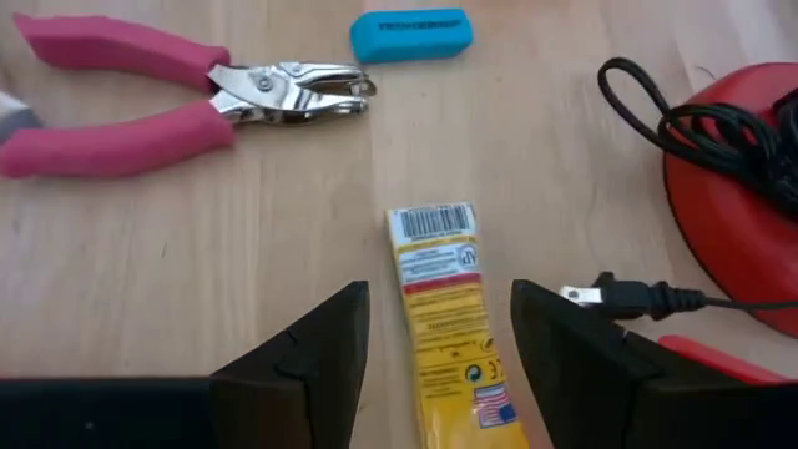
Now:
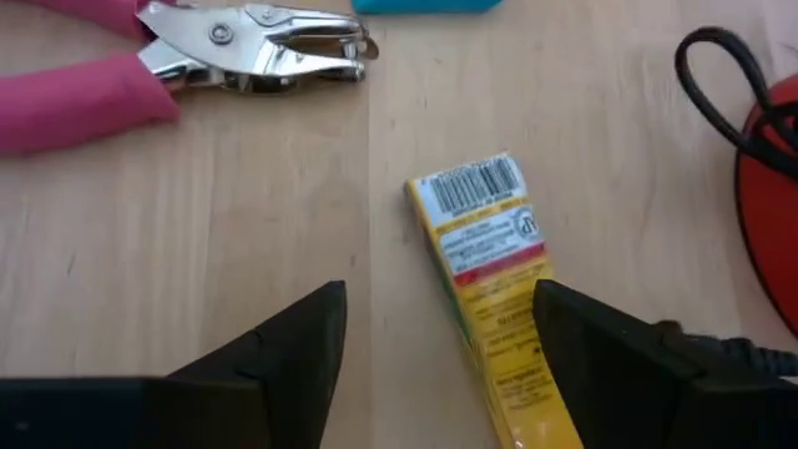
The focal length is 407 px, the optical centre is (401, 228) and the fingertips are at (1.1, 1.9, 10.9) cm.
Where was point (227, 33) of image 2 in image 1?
[268, 82]
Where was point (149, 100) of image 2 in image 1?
[217, 131]
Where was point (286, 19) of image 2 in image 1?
[308, 70]
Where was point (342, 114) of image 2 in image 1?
[351, 135]
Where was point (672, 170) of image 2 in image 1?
[611, 169]
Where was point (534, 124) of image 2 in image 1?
[498, 138]
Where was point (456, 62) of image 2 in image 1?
[437, 95]
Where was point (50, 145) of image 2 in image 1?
[150, 166]
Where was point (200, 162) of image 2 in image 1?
[250, 176]
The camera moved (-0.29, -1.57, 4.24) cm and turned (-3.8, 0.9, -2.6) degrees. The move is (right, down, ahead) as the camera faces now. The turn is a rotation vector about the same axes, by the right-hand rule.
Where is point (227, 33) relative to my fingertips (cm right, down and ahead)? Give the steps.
Same point in image 1: (268, 82)
Lens distortion: small
Corrected for the turn = (268, 82) rotated by (3.8, -0.9, 2.6) degrees = (265, 44)
Disparity in x = 265 - 227 = 38 px
Pixels from centre = 265 - 401 = -136 px
Depth = (focal length × move right - pixels from centre × move ahead) / disparity = (407 × (-0.29) - (-136) × 4.24) / 38 = (-118.03 - (-576.64)) / 38 = 458.61 / 38 = 12.1 cm
Right of the camera = (x - centre x) × depth / focal length = (227 - 401) × 12.1 / 407 = -5.2 cm
Down from the camera = (y - centre y) × depth / focal length = (33 - 228) × 12.1 / 407 = -5.8 cm
From the fingertips = (right, down, depth) - fingertips = (-5.2, -5.8, 12.1) - (1.1, 1.9, 10.9) = (-6.3, -7.7, 1.2) cm
Between the fingers? no
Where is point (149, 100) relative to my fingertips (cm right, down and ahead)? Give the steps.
Same point in image 1: (217, 131)
Lens distortion: small
Corrected for the turn = (217, 131) rotated by (3.8, -0.9, 2.6) degrees = (211, 92)
Disparity in x = 211 - 149 = 62 px
Pixels from centre = 211 - 401 = -190 px
Depth = (focal length × move right - pixels from centre × move ahead) / disparity = (407 × (-0.29) - (-190) × 4.24) / 62 = (-118.03 - (-805.6)) / 62 = 687.57 / 62 = 11.1 cm
Right of the camera = (x - centre x) × depth / focal length = (149 - 401) × 11.1 / 407 = -6.9 cm
Down from the camera = (y - centre y) × depth / focal length = (100 - 228) × 11.1 / 407 = -3.5 cm
From the fingertips = (right, down, depth) - fingertips = (-6.9, -3.5, 11.1) - (1.1, 1.9, 10.9) = (-8.0, -5.4, 0.2) cm
Between the fingers? no
